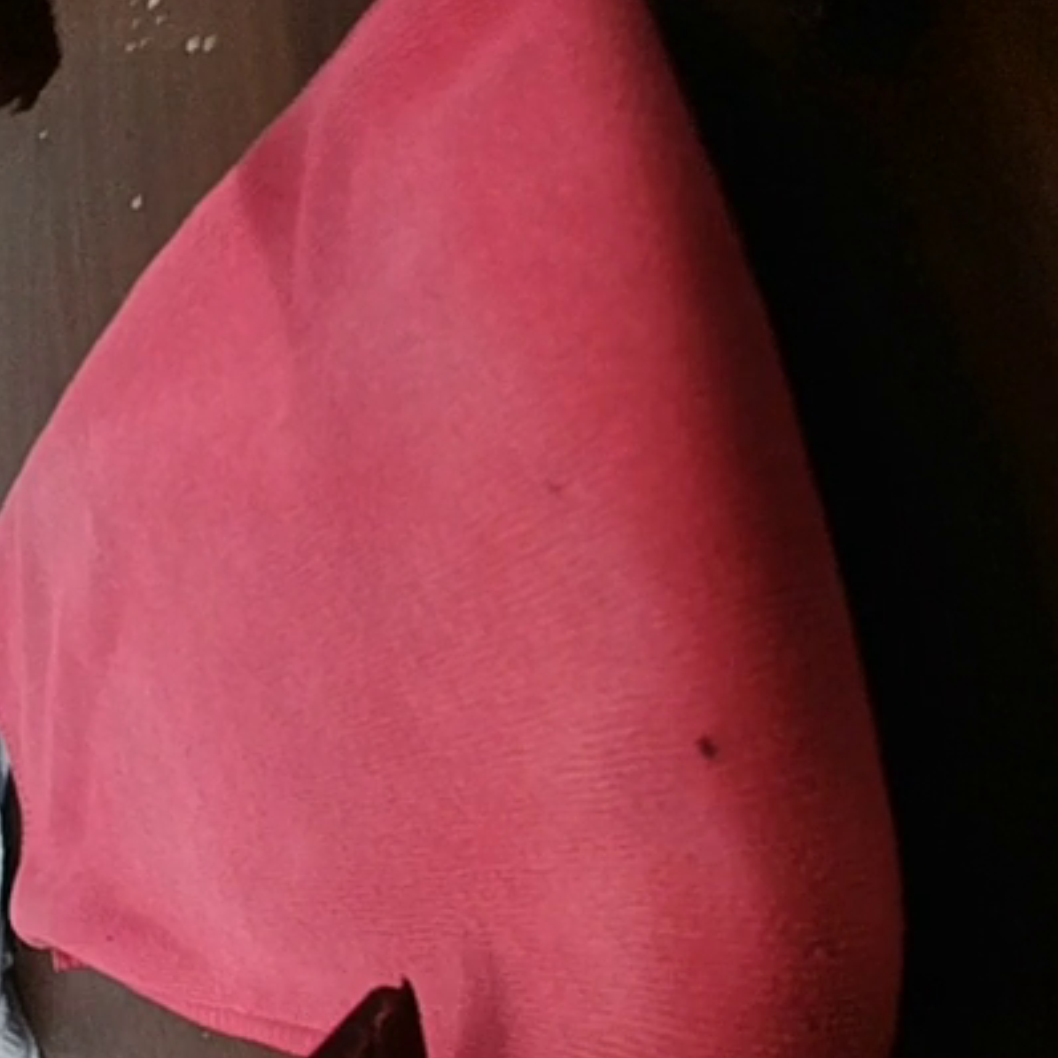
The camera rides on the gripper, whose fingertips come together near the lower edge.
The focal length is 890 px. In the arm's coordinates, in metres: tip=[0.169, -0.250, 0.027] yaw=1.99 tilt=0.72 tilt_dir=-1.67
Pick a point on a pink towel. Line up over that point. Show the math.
Pink towel: pixel (402, 620)
Spot straight below the gripper: (639, 1038)
Error right in the image ≈ -0.036 m
Error up in the image ≈ 0.045 m
Image right, in the arm's axes = (cos(yaw), sin(yaw)) = (cos(1.99), sin(1.99)) = (-0.407, 0.913)
Image up, in the arm's axes = (-sin(yaw), cos(yaw)) = (-0.913, -0.407)
Move = error right * image right + error up * image up = -0.036 * (-0.407, 0.913) + 0.045 * (-0.913, -0.407) = (-0.026, -0.051) m
Goal = tip + move = (0.169, -0.250) + (-0.026, -0.051) = (0.143, -0.301) m
Distance to move = sqrt((-0.026)^2 + (-0.051)^2) = 0.057 m
Lined up to begin with (within 0.02 m)? 0.057 >= 0.02, so no
